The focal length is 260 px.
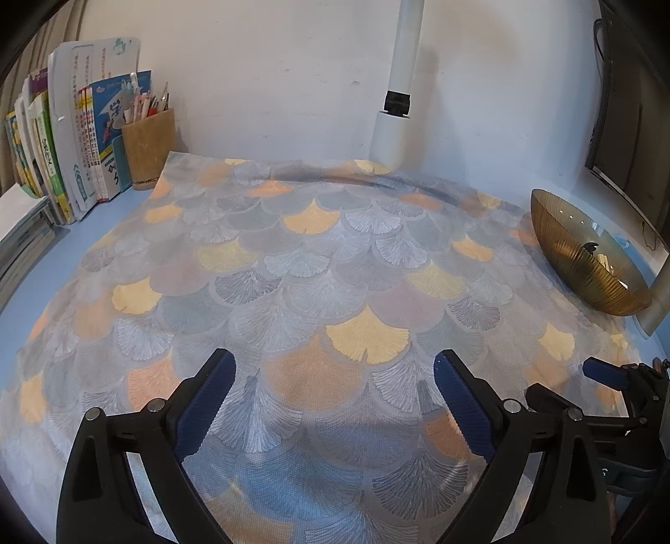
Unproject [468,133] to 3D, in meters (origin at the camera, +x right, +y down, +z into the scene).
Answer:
(0.220, -0.236, 0.324)

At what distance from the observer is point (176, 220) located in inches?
9.81

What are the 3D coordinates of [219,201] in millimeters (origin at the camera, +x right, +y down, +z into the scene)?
(-137, -94, 281)

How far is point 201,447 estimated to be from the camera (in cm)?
10.0

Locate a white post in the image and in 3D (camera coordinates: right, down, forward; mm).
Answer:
(398, 105), at (81, -212, 254)

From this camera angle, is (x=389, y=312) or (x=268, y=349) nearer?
(x=268, y=349)

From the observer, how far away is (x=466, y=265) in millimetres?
238

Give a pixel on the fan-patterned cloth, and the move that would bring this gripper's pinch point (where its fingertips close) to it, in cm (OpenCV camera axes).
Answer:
(302, 268), offset (-2.4, -4.4, 7.9)

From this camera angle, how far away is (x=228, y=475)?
0.302ft

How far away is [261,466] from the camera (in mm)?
99

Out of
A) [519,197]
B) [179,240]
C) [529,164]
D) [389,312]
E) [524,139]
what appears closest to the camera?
[389,312]

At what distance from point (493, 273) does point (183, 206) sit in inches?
14.43

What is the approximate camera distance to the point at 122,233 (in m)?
0.23

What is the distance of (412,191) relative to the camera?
30.4cm

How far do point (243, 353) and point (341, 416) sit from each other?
6.9 cm

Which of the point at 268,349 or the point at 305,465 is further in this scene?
the point at 268,349

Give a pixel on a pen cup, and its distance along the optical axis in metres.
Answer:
(149,147), 0.278 metres

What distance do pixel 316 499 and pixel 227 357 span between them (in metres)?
0.08

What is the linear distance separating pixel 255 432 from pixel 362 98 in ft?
1.35

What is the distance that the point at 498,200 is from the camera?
332mm
